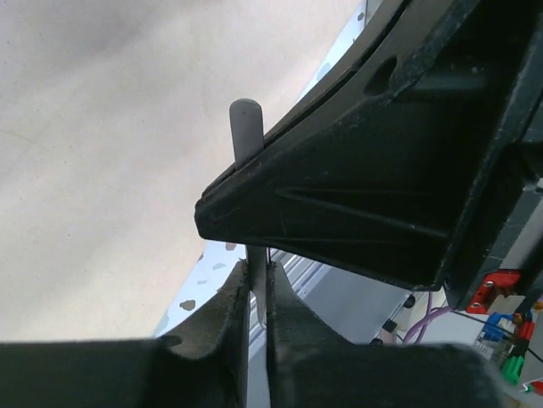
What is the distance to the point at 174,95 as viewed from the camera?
223mm

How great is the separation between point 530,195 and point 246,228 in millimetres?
78

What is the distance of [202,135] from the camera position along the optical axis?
25.1 centimetres

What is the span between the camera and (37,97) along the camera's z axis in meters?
0.172

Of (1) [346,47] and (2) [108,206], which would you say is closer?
(2) [108,206]

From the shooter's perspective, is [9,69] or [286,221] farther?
[9,69]

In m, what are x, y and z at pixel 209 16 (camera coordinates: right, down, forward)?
(-0.039, -0.117, 0.218)

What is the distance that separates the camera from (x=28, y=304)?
0.209 m

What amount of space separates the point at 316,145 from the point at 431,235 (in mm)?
39

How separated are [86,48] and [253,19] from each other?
0.375ft

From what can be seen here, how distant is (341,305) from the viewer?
0.581 meters

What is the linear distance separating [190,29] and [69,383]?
0.221 metres

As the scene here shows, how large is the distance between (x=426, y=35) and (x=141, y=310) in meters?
0.275

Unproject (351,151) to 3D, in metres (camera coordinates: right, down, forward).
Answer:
(0.020, -0.013, 0.087)

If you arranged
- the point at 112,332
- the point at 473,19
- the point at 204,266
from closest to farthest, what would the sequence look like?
the point at 473,19, the point at 112,332, the point at 204,266

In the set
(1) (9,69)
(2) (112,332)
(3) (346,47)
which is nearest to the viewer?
(1) (9,69)

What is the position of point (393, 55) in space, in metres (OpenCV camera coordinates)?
(0.025, -0.030, 0.069)

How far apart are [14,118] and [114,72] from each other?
0.054m

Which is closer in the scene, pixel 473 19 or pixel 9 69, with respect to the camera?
pixel 473 19

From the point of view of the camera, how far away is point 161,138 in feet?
0.750

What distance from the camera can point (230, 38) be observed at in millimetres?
235

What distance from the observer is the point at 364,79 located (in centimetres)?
7.7

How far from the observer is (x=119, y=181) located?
0.720 feet
